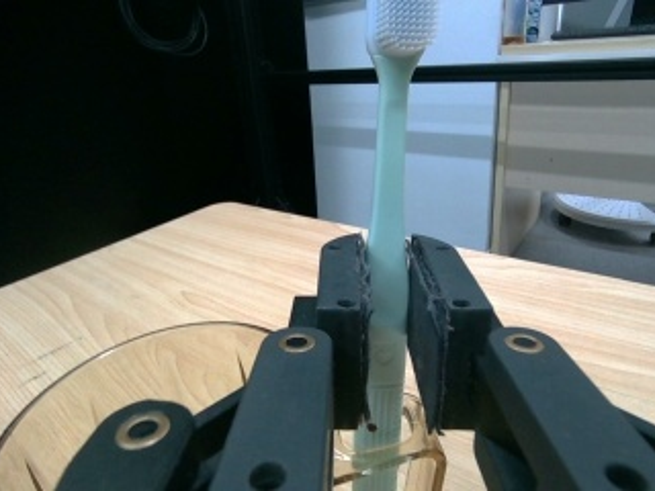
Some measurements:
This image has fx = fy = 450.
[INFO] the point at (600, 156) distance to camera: 118.1 cm
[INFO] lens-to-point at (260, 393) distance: 6.0 cm
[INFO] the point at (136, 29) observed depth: 123.0 cm
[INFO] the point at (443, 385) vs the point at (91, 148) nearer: the point at (443, 385)
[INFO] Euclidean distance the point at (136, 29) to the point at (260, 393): 141.5 cm
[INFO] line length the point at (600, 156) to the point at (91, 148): 140.0 cm
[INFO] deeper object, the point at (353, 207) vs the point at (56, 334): the point at (353, 207)
